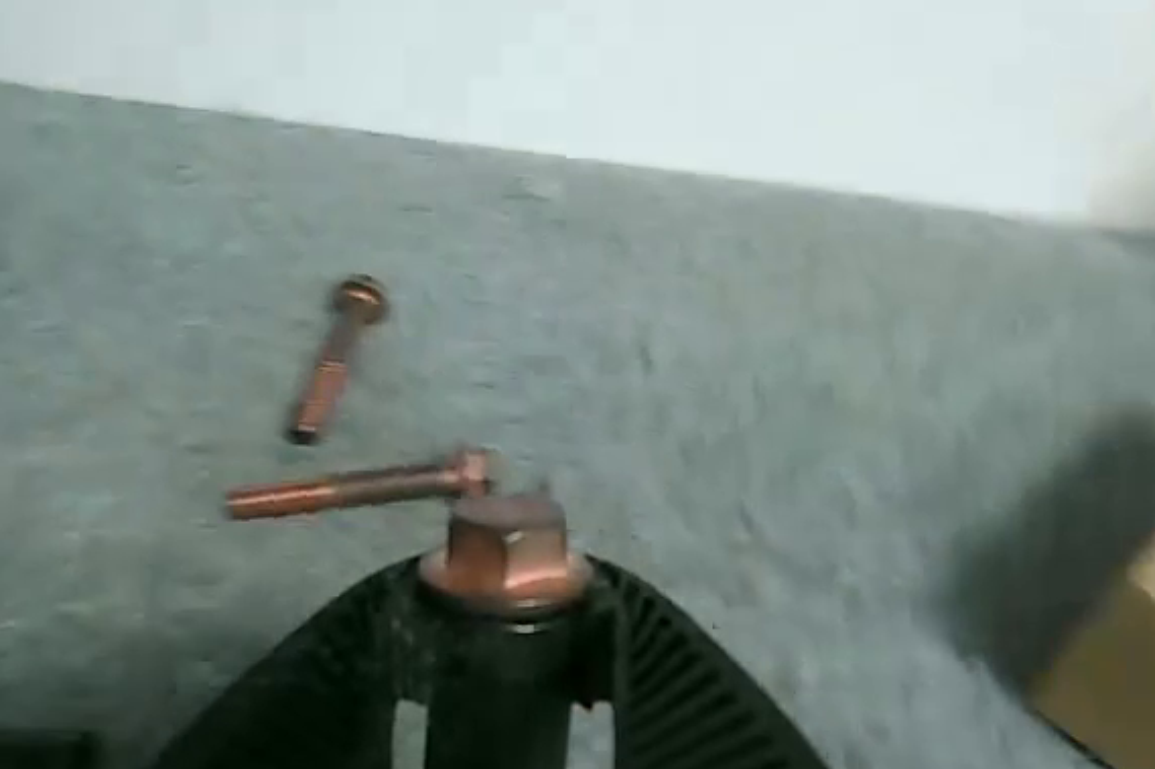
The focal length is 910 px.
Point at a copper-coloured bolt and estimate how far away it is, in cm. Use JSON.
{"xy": [463, 473], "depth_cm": 27.8}
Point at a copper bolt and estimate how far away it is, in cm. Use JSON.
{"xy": [360, 301], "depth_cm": 33.4}
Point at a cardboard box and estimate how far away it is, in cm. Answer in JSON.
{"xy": [1113, 686], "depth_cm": 20.5}
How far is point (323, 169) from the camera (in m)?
0.438
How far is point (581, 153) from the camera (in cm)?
45.0
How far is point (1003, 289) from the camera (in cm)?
41.8
